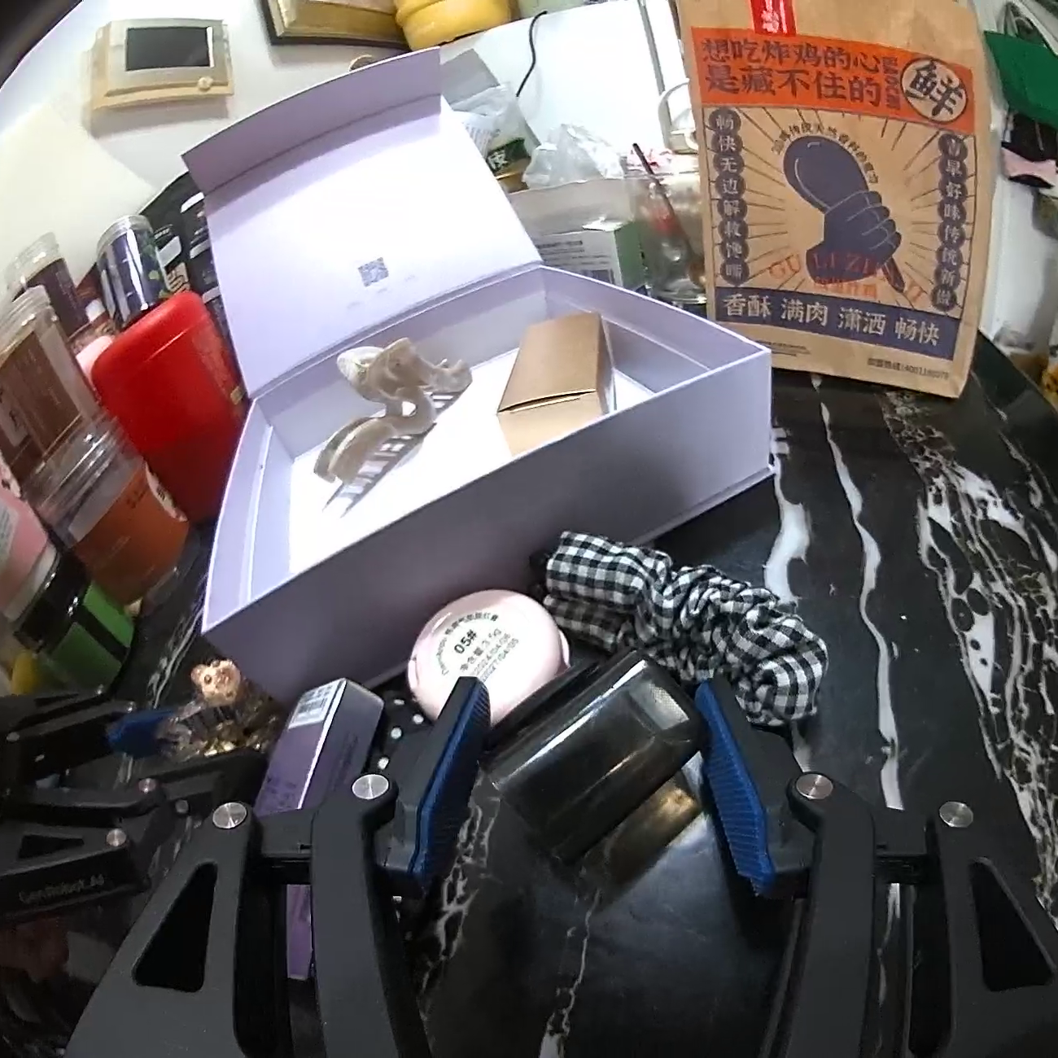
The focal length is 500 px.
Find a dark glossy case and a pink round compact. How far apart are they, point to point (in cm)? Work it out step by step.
Dark glossy case: pixel (603, 766), depth ~ 9.4 cm
Pink round compact: pixel (486, 651), depth ~ 14.5 cm
Difference in the image plane ~ 3.6 cm
Depth difference = 14.5 - 9.4 = 5.1 cm
Straight-line distance = sqrt(difference in the image plane**2 + depth difference**2) = sqrt(3.6**2 + 5.1**2) = 6.2 cm
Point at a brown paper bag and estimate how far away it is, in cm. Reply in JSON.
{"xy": [838, 188], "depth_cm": 17.2}
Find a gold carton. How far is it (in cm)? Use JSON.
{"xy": [554, 382], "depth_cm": 20.8}
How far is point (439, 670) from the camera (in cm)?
14.3
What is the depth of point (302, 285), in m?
0.270
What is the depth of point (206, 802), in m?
0.113
